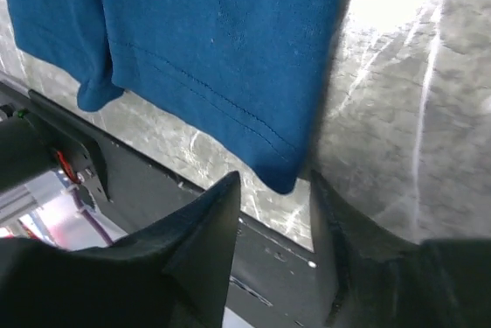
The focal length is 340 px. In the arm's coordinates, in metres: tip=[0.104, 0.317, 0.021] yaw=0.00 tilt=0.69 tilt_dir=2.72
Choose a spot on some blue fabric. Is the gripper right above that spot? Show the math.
Blue fabric: pixel (203, 22)
Going straight down, the gripper lands at: (280, 176)
Offset right in the image ≈ -0.039 m
Offset up in the image ≈ 0.061 m
Image right, in the arm's axes = (cos(yaw), sin(yaw)) = (cos(0.00), sin(0.00)) = (1.000, 0.000)
Image up, in the arm's axes = (-sin(yaw), cos(yaw)) = (0.000, 1.000)
Move = offset right × image right + offset up × image up = -0.039 × (1.000, 0.000) + 0.061 × (0.000, 1.000) = (-0.039, 0.061) m
New position = tip + move = (0.104, 0.317) + (-0.039, 0.061) = (0.065, 0.378) m
Distance to move = √((-0.039)² + 0.061²) = 0.072 m
Lined up (within 0.02 m)? 0.072 ≥ 0.02, so no
